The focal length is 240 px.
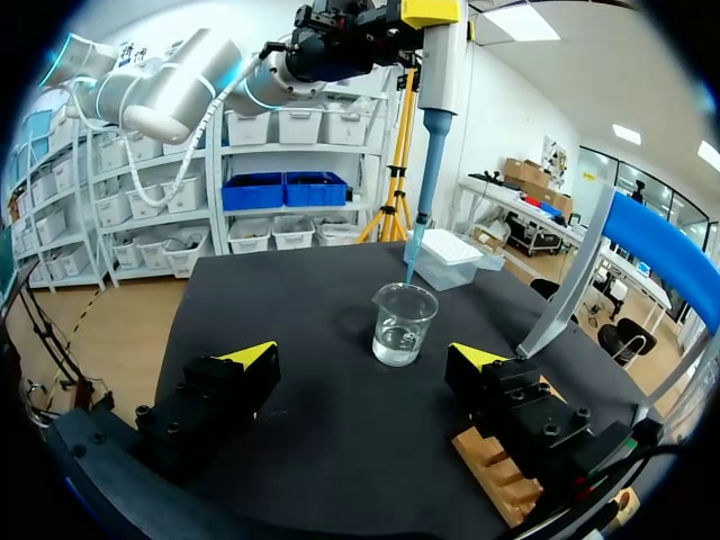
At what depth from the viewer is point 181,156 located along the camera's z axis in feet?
3.50

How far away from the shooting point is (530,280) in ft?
6.88

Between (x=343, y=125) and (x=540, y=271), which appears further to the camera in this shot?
(x=540, y=271)

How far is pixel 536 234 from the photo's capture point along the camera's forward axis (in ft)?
8.08

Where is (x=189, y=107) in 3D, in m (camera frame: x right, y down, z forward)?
(-0.207, -0.184, 0.176)

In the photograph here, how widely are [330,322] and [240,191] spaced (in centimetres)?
133.1

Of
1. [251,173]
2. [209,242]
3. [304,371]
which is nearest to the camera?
[304,371]

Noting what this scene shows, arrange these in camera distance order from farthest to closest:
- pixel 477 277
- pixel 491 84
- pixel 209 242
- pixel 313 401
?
pixel 491 84 → pixel 209 242 → pixel 477 277 → pixel 313 401

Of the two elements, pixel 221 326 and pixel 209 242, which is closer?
pixel 221 326

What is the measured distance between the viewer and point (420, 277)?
1.476 feet

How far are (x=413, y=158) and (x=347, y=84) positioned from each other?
113.7cm

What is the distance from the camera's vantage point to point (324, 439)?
174 mm

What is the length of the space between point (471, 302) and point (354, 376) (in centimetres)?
25.5

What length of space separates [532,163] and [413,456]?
397.8cm

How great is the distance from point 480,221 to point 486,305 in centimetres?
297.8

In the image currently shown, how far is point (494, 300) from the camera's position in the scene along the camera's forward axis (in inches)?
15.62

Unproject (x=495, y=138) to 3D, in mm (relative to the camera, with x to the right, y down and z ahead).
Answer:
(1717, -1625, 2467)

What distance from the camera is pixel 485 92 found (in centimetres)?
208.9

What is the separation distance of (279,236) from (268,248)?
19.7 cm

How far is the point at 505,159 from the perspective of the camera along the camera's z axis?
2.68 metres

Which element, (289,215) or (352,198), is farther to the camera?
(289,215)

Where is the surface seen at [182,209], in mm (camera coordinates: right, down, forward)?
(-1268, -367, 1267)

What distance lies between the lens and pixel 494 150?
8.352ft
